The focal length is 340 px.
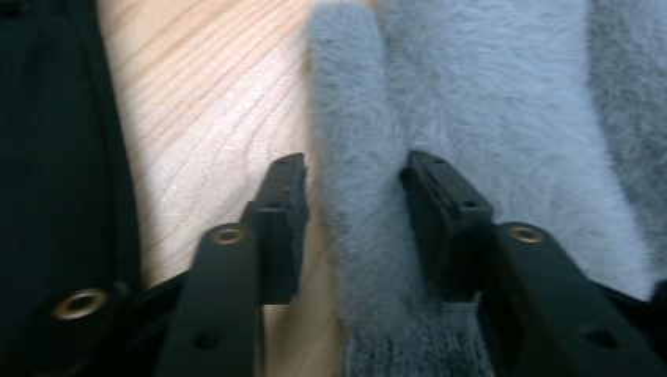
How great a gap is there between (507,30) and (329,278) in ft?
0.375

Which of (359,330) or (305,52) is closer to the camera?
(359,330)

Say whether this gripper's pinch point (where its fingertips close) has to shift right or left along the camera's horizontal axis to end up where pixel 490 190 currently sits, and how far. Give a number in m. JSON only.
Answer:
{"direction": "right", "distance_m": 0.045}

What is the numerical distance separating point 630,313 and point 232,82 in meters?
0.124

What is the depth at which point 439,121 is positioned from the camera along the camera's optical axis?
0.120 meters

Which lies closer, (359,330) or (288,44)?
(359,330)

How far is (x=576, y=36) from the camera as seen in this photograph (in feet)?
0.424

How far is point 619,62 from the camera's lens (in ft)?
0.390

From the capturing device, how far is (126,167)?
10.0cm

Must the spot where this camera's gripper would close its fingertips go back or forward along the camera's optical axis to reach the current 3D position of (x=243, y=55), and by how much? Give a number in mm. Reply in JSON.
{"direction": "forward", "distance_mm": 19}

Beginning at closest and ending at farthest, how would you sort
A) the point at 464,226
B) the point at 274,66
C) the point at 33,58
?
the point at 464,226
the point at 33,58
the point at 274,66

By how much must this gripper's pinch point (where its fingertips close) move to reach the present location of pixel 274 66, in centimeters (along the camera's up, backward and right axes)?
(4.1, -2.0, -2.7)

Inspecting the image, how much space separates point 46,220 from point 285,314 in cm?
6.7

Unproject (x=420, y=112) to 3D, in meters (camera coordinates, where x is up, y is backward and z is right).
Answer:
(0.027, -0.121, 0.031)

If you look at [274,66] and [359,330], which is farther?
[274,66]

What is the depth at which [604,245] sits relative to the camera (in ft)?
0.342

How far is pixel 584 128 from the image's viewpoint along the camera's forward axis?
120 mm

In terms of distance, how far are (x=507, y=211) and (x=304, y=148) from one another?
6.8 cm

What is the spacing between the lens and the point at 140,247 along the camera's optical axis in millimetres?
97

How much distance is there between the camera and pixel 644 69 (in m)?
0.113

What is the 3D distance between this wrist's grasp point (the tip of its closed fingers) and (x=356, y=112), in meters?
0.020

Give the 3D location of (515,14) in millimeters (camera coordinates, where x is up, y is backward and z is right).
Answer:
(67, -131, 70)

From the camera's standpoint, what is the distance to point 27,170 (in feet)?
0.287

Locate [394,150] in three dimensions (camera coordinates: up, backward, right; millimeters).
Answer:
(12, -109, 19)

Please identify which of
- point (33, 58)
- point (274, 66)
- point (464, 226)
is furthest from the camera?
point (274, 66)

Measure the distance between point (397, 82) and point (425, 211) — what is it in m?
0.058
